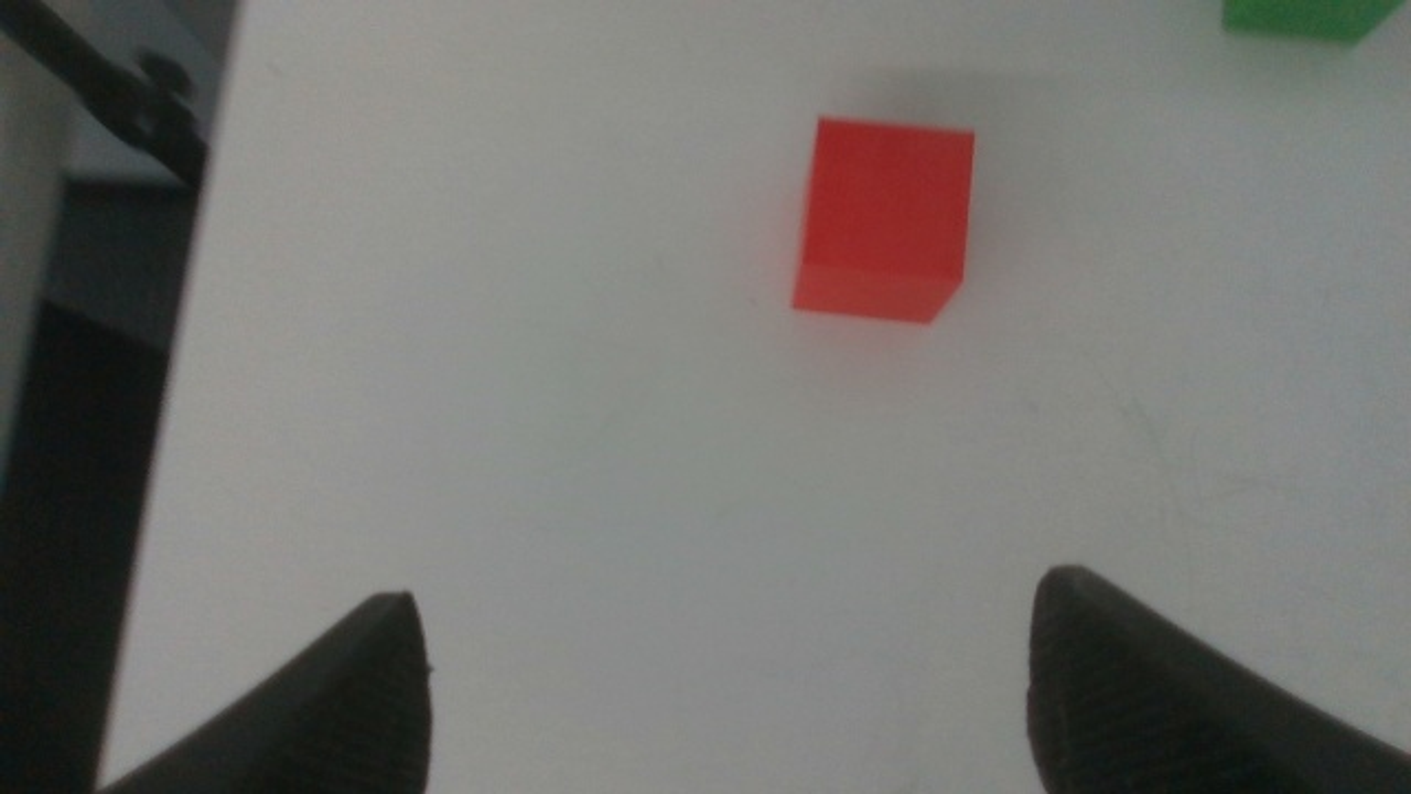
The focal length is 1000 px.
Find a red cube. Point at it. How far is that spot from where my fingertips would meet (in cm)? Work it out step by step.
Where the fingertips would meet: pixel (738, 657), depth ≈ 11.9 cm
Red cube: pixel (889, 188), depth ≈ 31.1 cm
Forward = object depth - fingertip depth = 31.1 - 11.9 = 19.2 cm
Right of the fingertips ≈ 5.3 cm
Down from the fingertips ≈ -9.6 cm
Total distance = √(forward² + right² + down²) = √(19.2² + 5.3² + (-9.6)²) = 22.1 cm
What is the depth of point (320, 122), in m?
0.377
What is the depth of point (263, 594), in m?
0.341
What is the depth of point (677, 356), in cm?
35.3
